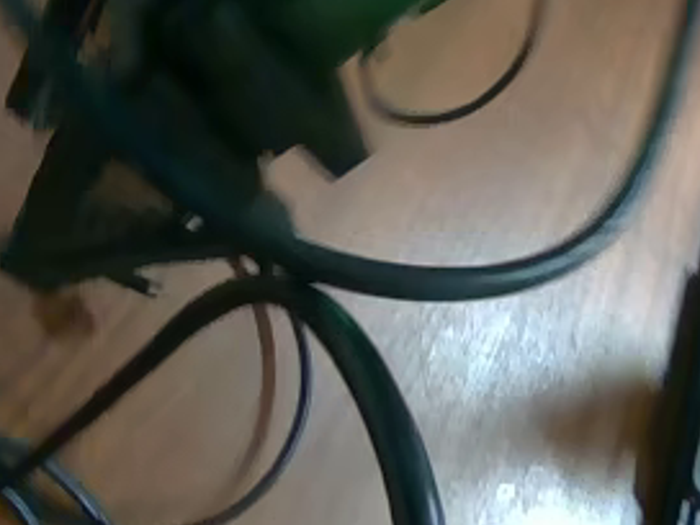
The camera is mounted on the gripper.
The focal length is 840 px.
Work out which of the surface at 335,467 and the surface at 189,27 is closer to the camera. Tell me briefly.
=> That's the surface at 189,27.
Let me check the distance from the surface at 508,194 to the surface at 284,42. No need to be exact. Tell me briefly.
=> 34 centimetres
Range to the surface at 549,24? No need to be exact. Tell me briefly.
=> 63 centimetres.
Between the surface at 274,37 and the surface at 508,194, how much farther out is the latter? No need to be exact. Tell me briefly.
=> by 32 centimetres
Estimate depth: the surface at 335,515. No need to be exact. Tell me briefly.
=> About 39 centimetres.
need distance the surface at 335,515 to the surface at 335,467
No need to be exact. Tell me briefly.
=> My estimate is 2 centimetres.
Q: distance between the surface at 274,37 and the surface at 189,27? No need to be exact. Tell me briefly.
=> The distance is about 2 centimetres.
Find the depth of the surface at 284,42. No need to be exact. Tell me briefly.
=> It's roughly 22 centimetres from the lens.
